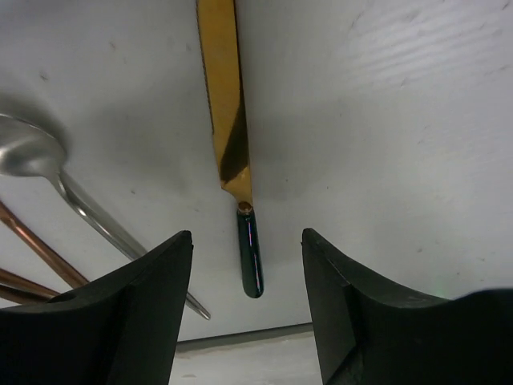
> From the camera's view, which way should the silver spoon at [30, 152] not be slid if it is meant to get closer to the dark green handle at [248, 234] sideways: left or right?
Left.
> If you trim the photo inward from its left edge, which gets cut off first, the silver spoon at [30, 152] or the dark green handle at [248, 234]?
The silver spoon.
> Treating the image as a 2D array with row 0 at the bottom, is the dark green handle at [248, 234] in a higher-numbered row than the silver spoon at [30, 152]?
No.
